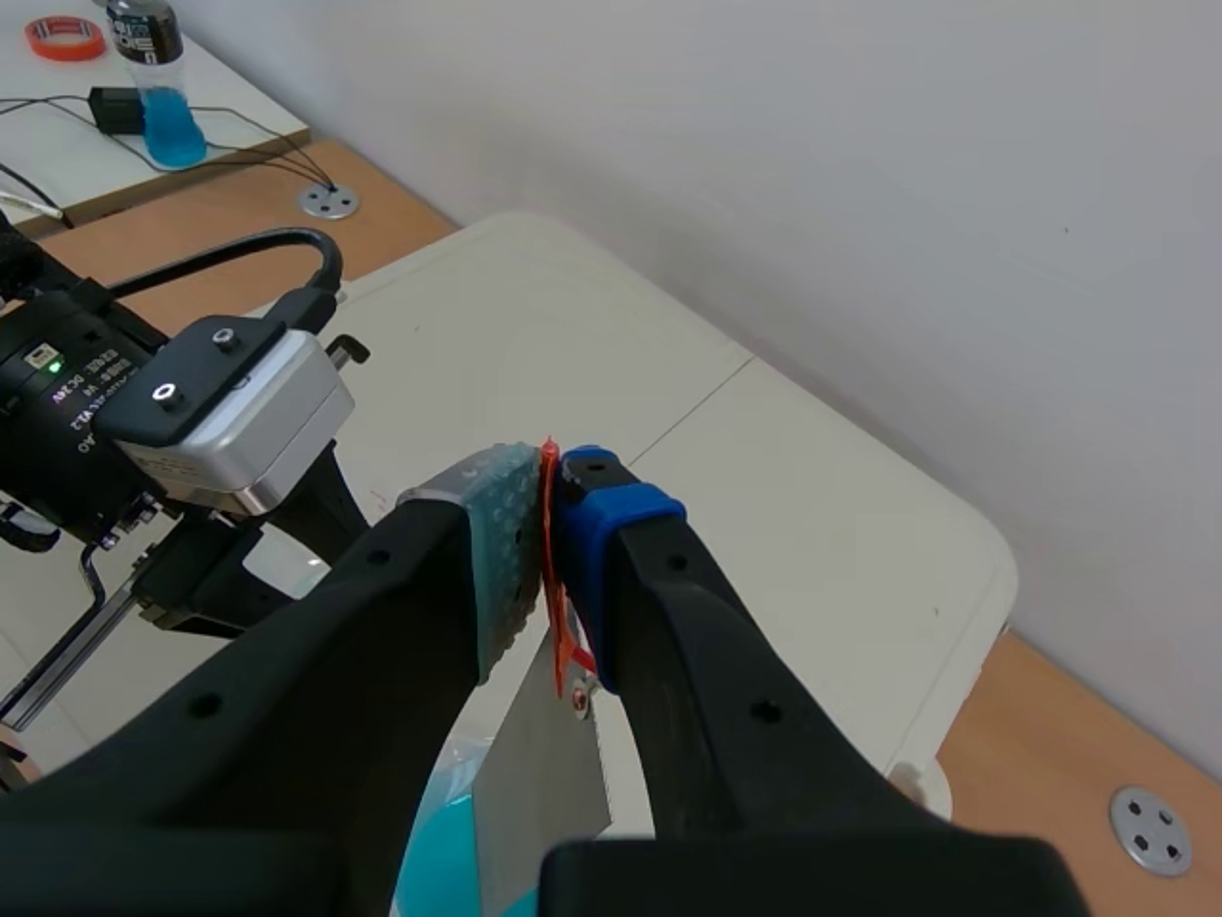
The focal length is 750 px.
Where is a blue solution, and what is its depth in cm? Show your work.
Position in the image: (172, 132)
Edge pixels: (143, 134), (194, 121)
Span in pixels = sqrt((194 - 143)^2 + (134 - 121)^2) = 53 px
Real span: about 6.2 cm
Depth = focal length * real span / span in pixels = 750 * 6.2 / 53 = 87.7 cm
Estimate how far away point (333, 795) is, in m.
0.073
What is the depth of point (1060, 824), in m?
0.698
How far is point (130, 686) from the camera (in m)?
0.391
